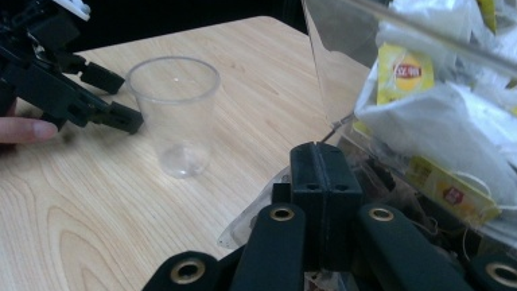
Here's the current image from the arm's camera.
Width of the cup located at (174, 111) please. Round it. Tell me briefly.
The cup located at (174, 111) is roughly 2 inches across.
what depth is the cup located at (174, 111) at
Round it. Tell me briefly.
The z-distance from the camera to the cup located at (174, 111) is 9 inches.
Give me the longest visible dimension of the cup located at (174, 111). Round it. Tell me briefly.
A ruler laid along the cup located at (174, 111) would read about 4 inches.
